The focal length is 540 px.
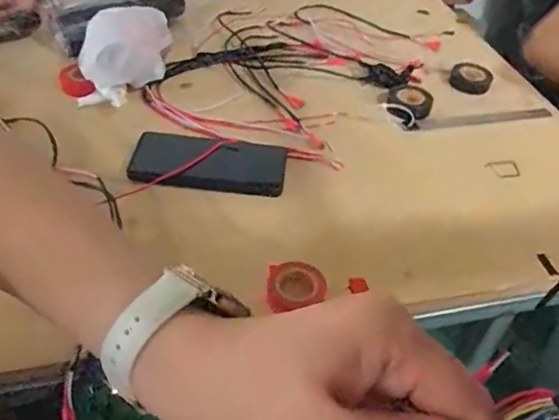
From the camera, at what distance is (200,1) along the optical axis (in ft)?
2.927

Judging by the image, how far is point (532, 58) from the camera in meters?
0.937

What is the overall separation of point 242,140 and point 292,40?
0.292 meters

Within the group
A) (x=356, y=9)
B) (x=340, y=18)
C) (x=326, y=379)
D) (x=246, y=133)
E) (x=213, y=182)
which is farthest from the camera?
(x=356, y=9)

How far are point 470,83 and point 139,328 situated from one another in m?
0.683

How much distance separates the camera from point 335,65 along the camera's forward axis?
0.791m

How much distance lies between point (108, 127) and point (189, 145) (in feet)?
0.384

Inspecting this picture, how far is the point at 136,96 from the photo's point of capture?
694mm

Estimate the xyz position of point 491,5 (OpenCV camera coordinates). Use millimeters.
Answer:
(826, -798, 2070)

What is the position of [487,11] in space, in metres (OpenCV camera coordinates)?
(0.815, -0.778, 2.078)

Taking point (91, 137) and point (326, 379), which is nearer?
point (326, 379)

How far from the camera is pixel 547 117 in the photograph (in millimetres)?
736

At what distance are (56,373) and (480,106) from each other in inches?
24.16

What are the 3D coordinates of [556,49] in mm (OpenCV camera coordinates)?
(472, -273, 905)

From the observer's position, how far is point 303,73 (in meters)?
0.762

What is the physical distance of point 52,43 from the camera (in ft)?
2.622

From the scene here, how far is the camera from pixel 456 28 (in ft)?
3.005

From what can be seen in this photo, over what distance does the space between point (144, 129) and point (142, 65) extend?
0.322ft

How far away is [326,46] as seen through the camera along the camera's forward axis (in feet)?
2.751

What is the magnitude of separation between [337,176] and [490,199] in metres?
0.173

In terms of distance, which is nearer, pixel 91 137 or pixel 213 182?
pixel 213 182

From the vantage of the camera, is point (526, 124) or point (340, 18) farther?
point (340, 18)

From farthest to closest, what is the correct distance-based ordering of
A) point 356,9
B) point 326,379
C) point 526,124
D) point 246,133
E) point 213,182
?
point 356,9
point 526,124
point 246,133
point 213,182
point 326,379
